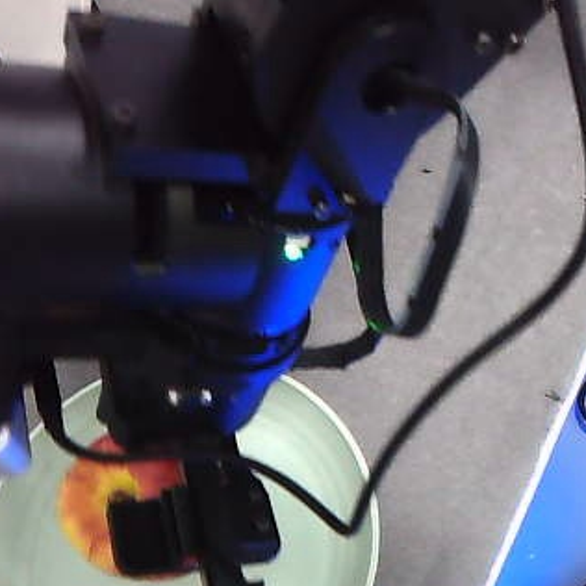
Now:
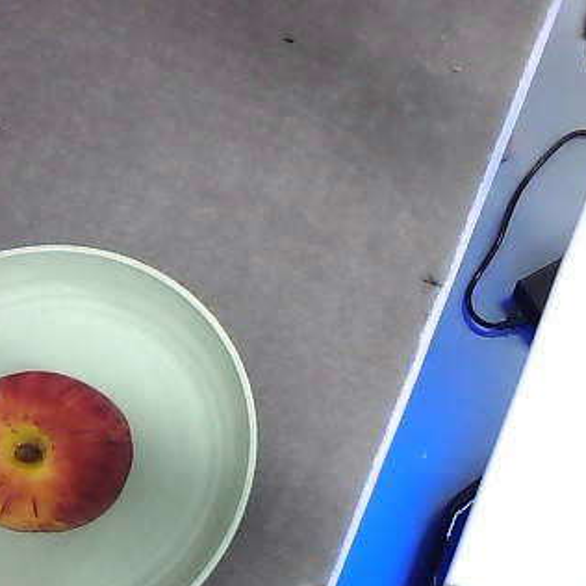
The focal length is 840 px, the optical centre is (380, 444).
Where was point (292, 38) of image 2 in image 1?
[428, 169]
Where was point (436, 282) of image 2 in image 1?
[558, 398]
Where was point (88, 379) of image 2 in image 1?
hidden
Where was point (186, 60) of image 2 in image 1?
hidden
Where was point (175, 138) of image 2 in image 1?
hidden
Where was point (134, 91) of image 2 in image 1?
hidden
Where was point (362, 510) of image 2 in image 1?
out of view
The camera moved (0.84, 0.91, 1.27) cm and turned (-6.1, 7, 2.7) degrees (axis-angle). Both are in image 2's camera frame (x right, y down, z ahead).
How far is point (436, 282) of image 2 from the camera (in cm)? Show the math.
Match in image 1: (558, 398)
Lens distortion: small
Corrected for the turn = (558, 398) rotated by (6.1, -7, -2.7) degrees = (450, 303)
Shift in y = 303 - 282 = 21 px
Pixels from centre = 303 - 444 = -141 px
Depth = (focal length · move down - pixels from centre · move ahead) / shift = (840 · 0.91 - (-141) · 1.27) / 21 = (764.4 - (-179.07)) / 21 = 943.47 / 21 = 44.9 cm
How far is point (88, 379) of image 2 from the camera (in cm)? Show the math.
Match in image 1: hidden, so can't triangulate
Depth ≈ 41.6 cm
